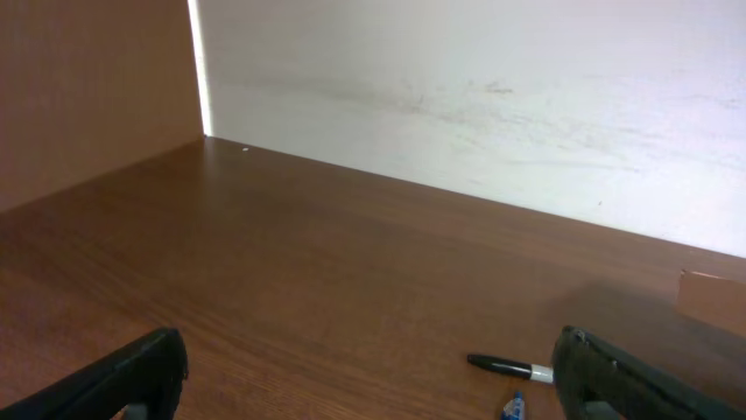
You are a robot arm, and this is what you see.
- I'm aiming for the marker located at (x=534, y=372): left or right from here?
= right
- How far ahead along the tool axis is the marker located at (x=534, y=372) from the TCP? Report lengths in mm.
= 147
- how far up or down should you move the gripper, in its own frame, to line up on the marker located at (x=534, y=372)? Report lengths in mm.
= down 181
